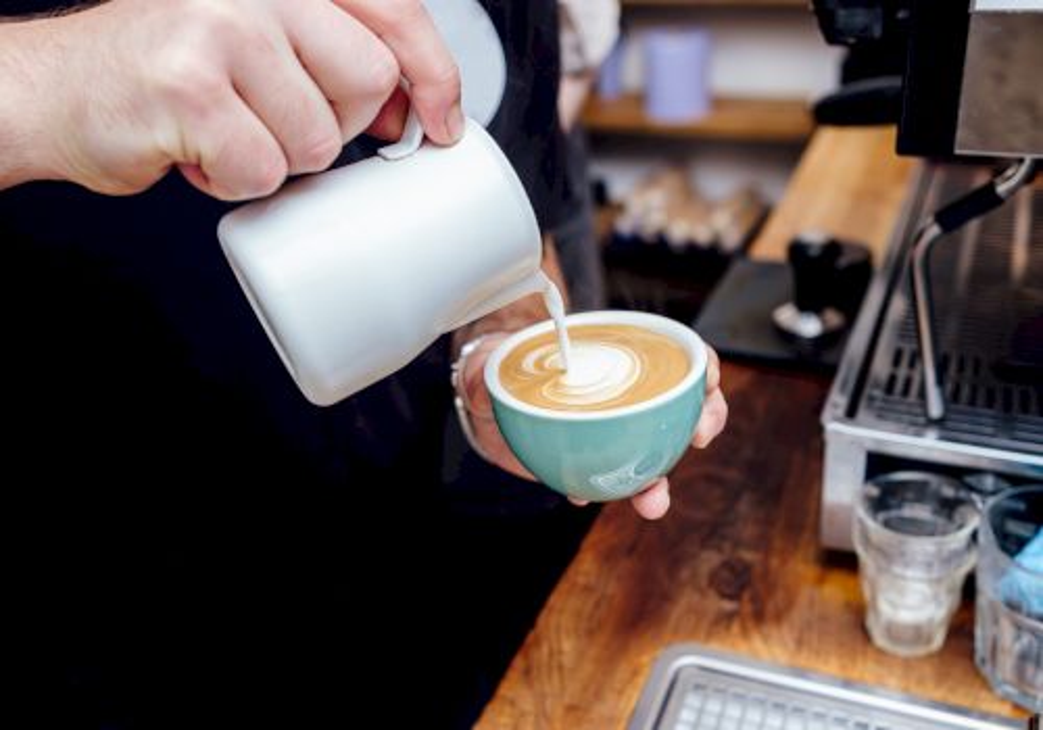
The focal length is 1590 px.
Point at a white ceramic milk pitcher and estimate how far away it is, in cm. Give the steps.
Location: (384, 257)
Edges: (255, 311), (526, 199)
Apparent size = sqrt((526 - 255)**2 + (311 - 199)**2) = 293 px
Physical size ~ 11.3 cm
Depth = focal length * physical size / apparent size = 1590 * 11.3 / 293 = 61.3 cm
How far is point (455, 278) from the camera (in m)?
0.623
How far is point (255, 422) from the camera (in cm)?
87.2
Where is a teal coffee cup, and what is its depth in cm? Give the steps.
Location: (603, 432)
Edges: (507, 443), (704, 397)
Apparent size = sqrt((704 - 507)**2 + (443 - 397)**2) = 202 px
Physical size ~ 8.3 cm
Depth = focal length * physical size / apparent size = 1590 * 8.3 / 202 = 65.3 cm
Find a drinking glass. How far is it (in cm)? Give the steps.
Location: (912, 557)
Edges: (906, 655), (918, 472)
Apparent size = sqrt((918 - 906)**2 + (655 - 472)**2) = 183 px
Physical size ~ 8.8 cm
Depth = focal length * physical size / apparent size = 1590 * 8.8 / 183 = 76.5 cm
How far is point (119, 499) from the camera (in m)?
0.864
